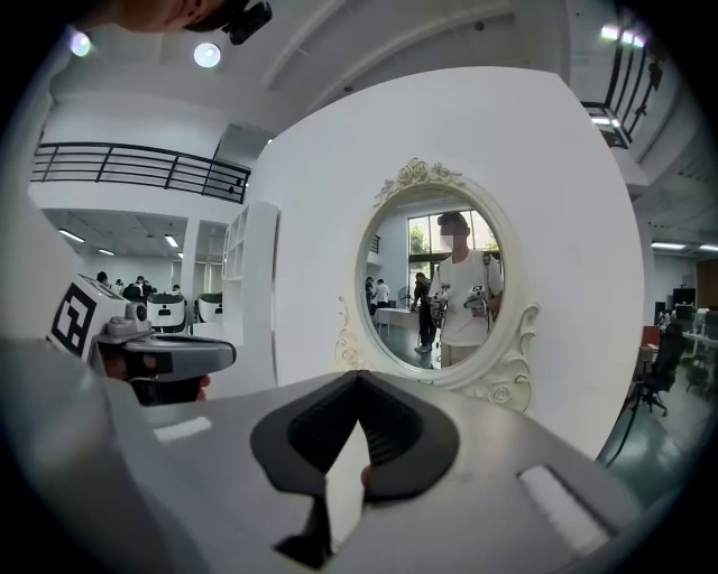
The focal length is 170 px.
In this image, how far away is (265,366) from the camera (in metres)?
1.28

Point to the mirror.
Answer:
[443,293]

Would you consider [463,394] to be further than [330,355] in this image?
No

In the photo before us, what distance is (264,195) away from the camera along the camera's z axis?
184.9 cm

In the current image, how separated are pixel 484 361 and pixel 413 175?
568 mm

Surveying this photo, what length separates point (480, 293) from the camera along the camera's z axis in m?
0.38

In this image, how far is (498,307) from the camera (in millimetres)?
344

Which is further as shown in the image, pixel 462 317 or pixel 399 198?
pixel 399 198

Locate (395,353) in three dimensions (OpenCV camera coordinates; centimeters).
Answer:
(12.6, 22.3, 53.9)

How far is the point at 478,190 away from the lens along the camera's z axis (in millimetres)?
357

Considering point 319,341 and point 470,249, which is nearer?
point 470,249

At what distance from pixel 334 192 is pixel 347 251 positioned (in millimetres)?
350

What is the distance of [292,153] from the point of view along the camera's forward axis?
133.5 centimetres

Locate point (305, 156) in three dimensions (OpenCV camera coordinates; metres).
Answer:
(-0.405, -1.019, 1.093)

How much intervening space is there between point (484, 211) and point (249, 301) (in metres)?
1.49

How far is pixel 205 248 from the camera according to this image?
3.36 m

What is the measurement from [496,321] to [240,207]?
13.647 feet

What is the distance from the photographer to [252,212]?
1202mm
